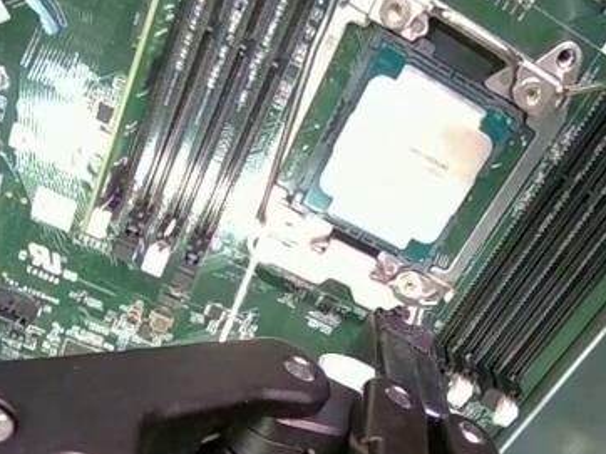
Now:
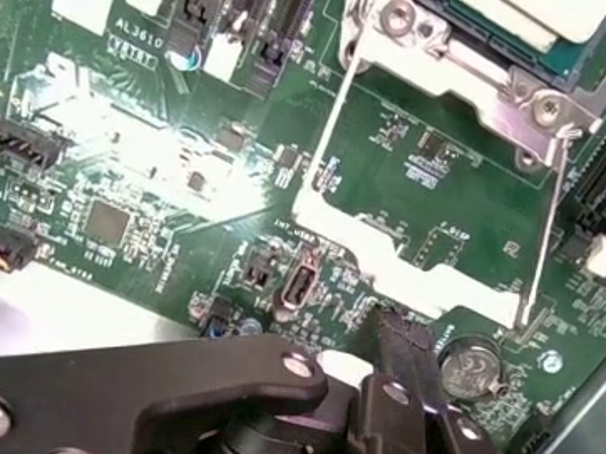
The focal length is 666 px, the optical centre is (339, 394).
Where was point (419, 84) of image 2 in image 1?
[304, 276]
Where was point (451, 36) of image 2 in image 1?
[331, 235]
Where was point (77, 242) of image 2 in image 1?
hidden
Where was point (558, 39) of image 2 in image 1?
[411, 241]
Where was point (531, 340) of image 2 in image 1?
hidden
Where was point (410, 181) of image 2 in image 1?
[311, 329]
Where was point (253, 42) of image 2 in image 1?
[179, 246]
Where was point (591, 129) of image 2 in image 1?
[446, 298]
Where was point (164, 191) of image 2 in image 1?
[121, 336]
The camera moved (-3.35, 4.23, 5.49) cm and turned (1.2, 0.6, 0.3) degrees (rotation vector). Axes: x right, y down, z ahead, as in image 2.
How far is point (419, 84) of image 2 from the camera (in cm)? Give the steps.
In image 1: (304, 276)
Lens distortion: small
Corrected for the turn = (304, 276) rotated by (-1.2, -0.6, -0.3) degrees = (297, 290)
Shift in y = 290 - 84 = 206 px
Pixels from centre = 290 - 394 = -104 px
Depth = (focal length * move down - pixels from centre * move ahead) / shift = (666 * 4.23 - (-104) * 5.49) / 206 = (2817.18 - (-570.96)) / 206 = 3388.14 / 206 = 16.4 cm
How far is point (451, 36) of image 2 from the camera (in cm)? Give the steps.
In image 1: (331, 235)
Lens distortion: small
Corrected for the turn = (331, 235) rotated by (-1.2, -0.6, -0.3) degrees = (323, 250)
Shift in y = 250 - 36 = 214 px
Pixels from centre = 250 - 394 = -144 px
Depth = (focal length * move down - pixels from centre * move ahead) / shift = (666 * 4.23 - (-144) * 5.49) / 214 = (2817.18 - (-790.56)) / 214 = 3607.74 / 214 = 16.9 cm
